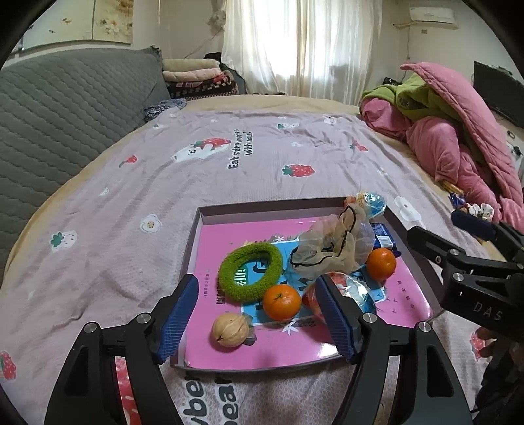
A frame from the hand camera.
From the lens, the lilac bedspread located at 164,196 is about 0.35 meters away.
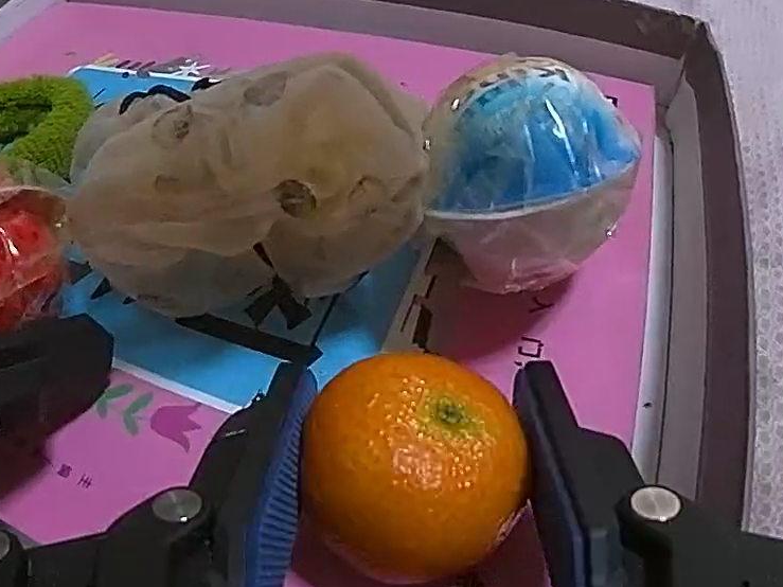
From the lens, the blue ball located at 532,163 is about 0.12 meters away.
